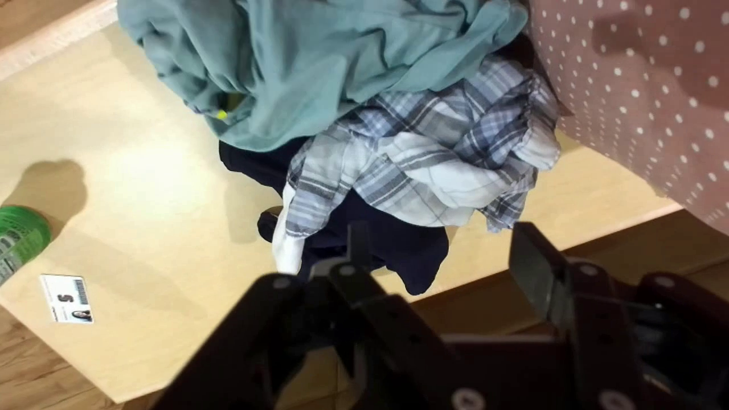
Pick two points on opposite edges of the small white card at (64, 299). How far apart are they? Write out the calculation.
Physical size ~ 5.7 cm
Edge pixels: (48, 303), (87, 294)
Size in the image = sqrt((87 - 48)**2 + (303 - 294)**2) = 40 px
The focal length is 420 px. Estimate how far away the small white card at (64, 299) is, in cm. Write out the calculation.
Depth = focal length * physical size / size in the image = 420 * 5.7 / 40 = 59.9 cm
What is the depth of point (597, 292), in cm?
11.1
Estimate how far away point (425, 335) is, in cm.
8.9
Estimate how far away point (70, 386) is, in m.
1.28
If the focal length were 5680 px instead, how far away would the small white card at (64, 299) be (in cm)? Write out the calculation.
Depth = focal length * physical size / size in the image = 5680 * 5.7 / 40 = 809.4 cm
